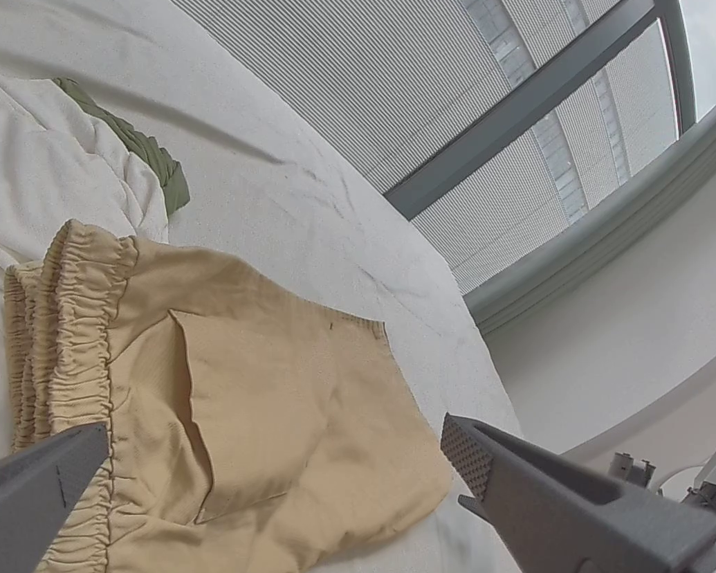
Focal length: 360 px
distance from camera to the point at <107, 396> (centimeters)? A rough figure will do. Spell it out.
twelve centimetres

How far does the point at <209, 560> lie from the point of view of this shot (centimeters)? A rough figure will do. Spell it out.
fourteen centimetres

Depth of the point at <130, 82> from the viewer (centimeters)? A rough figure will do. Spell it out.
thirty-three centimetres

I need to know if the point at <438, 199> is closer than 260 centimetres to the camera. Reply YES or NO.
YES

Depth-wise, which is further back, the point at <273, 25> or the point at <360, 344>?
the point at <273, 25>

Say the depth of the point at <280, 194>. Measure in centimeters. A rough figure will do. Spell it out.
fifty-three centimetres

